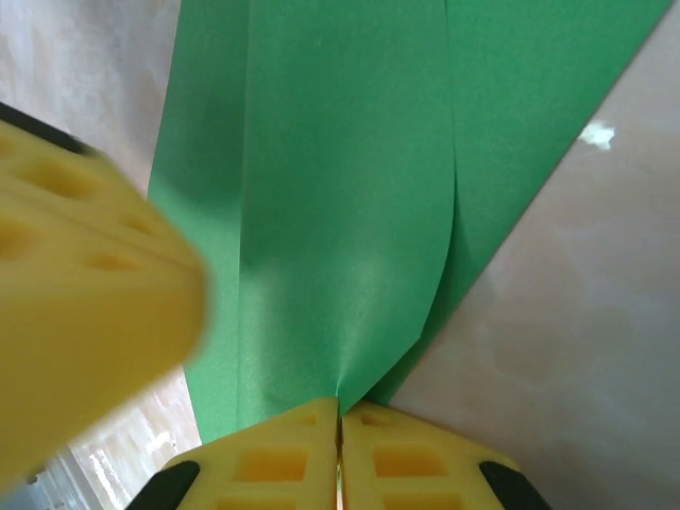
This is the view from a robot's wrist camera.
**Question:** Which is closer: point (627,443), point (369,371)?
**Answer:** point (627,443)

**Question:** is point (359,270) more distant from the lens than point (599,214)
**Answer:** yes

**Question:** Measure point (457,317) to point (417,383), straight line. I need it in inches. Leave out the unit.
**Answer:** 0.7

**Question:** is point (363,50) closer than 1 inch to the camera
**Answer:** no

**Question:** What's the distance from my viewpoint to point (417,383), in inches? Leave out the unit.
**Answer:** 3.1

